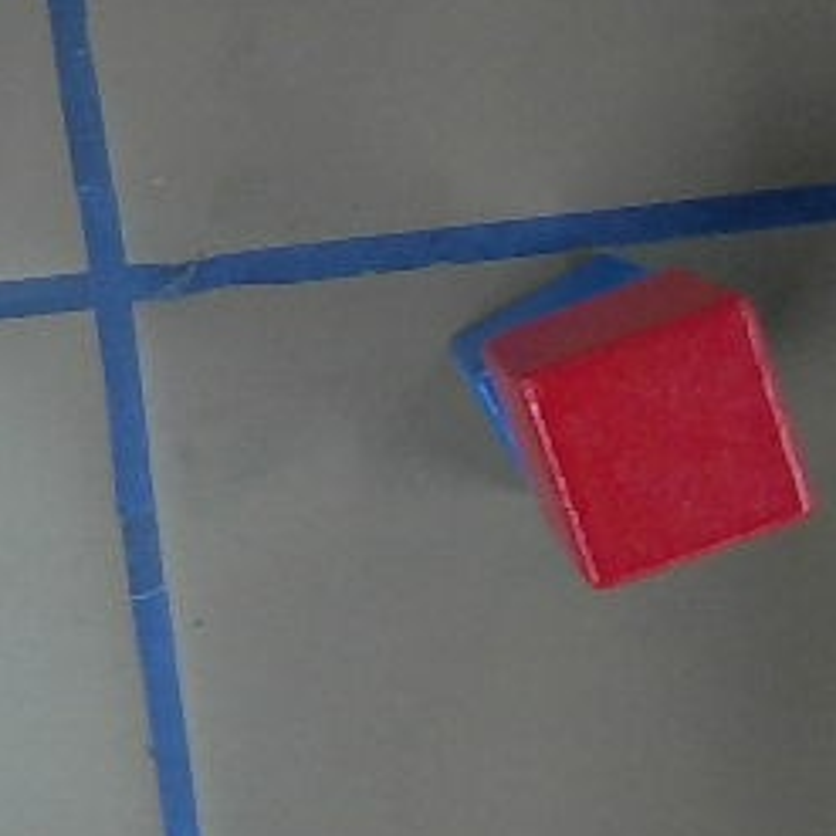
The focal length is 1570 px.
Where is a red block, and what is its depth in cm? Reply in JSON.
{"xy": [644, 407], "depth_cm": 31.5}
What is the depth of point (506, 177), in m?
0.406
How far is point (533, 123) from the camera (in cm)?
40.3
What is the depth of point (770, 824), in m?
0.439
